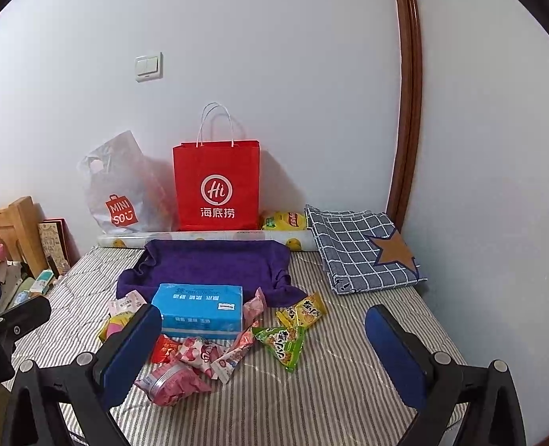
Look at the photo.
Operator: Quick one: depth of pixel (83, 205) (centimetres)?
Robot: about 71.4 centimetres
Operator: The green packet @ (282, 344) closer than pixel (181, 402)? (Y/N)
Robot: N
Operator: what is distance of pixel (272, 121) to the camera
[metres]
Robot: about 0.670 metres
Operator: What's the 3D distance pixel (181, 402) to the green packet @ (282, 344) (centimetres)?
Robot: about 17.2 centimetres
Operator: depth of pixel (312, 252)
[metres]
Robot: about 0.664 metres
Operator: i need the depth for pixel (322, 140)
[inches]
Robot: about 27.7 inches
